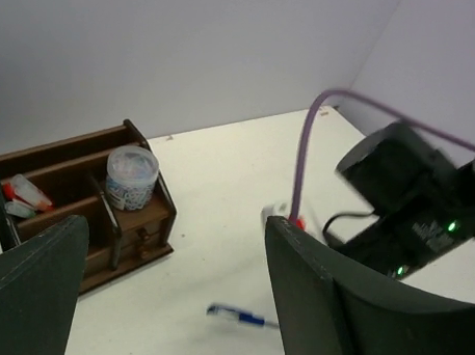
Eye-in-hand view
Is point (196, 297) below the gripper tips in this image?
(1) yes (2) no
(1)
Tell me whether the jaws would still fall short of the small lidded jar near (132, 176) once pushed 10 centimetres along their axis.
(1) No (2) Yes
(2)
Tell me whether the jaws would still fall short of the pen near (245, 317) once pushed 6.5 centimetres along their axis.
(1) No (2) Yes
(2)
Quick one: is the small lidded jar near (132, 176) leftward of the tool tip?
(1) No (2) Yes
(2)
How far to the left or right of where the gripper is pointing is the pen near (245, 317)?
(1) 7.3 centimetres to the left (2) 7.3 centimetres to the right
(2)
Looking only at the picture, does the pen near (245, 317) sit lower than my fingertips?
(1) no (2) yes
(2)
